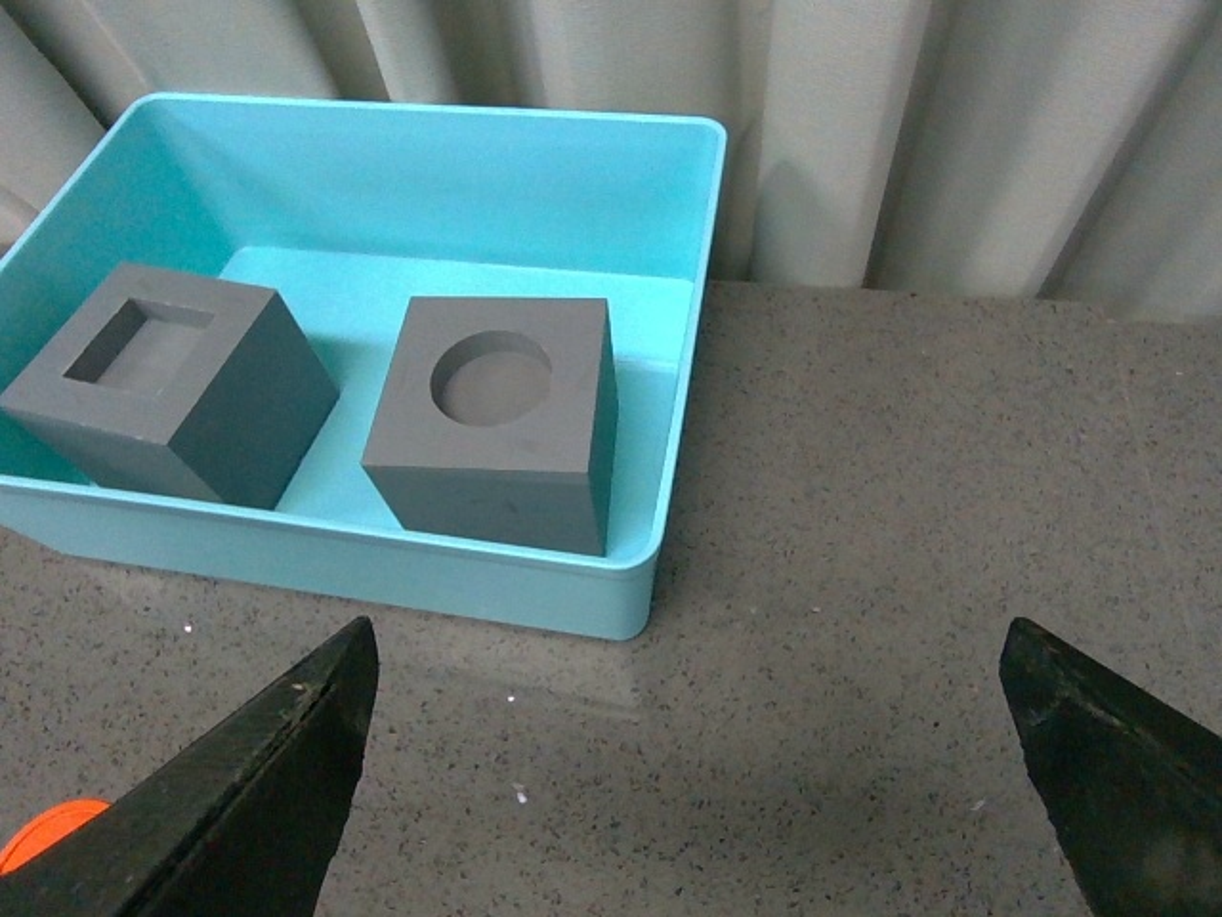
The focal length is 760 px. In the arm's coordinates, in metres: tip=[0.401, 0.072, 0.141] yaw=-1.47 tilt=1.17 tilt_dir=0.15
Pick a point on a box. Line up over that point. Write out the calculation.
Box: pixel (354, 209)
Spot straight below the gripper: (687, 888)
Gap right in the image ≈ -0.179 m
Gap up in the image ≈ 0.340 m
Image right, in the arm's axes = (cos(yaw), sin(yaw)) = (cos(-1.47), sin(-1.47)) = (0.101, -0.995)
Image up, in the arm's axes = (-sin(yaw), cos(yaw)) = (0.995, 0.101)
Move = gap right × image right + gap up × image up = -0.179 × (0.101, -0.995) + 0.340 × (0.995, 0.101) = (0.320, 0.212) m
New position = tip + move = (0.401, 0.072) + (0.320, 0.212) = (0.721, 0.284) m
Distance to move = √(0.320² + 0.212²) = 0.384 m
Lined up before the move (within 0.02 m)? 0.384 ≥ 0.02, so no
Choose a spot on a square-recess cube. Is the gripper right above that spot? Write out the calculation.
Square-recess cube: pixel (184, 386)
Spot straight below the gripper: (687, 888)
Gap right in the image ≈ -0.205 m
Gap up in the image ≈ 0.173 m
Image right, in the arm's axes = (cos(yaw), sin(yaw)) = (cos(-1.47), sin(-1.47)) = (0.101, -0.995)
Image up, in the arm's axes = (-sin(yaw), cos(yaw)) = (0.995, 0.101)
Move = gap right × image right + gap up × image up = -0.205 × (0.101, -0.995) + 0.173 × (0.995, 0.101) = (0.151, 0.221) m
New position = tip + move = (0.401, 0.072) + (0.151, 0.221) = (0.552, 0.293) m
Distance to move = √(0.151² + 0.221²) = 0.268 m
Lined up (within 0.02 m)? 0.268 ≥ 0.02, so no
